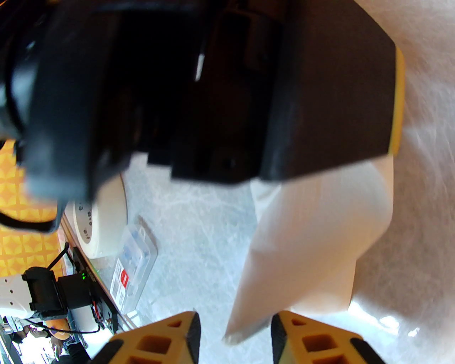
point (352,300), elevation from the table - 0.0 cm
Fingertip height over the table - 5.0 cm
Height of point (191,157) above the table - 8.5 cm
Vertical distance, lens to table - 12.0 cm
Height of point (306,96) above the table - 7.4 cm
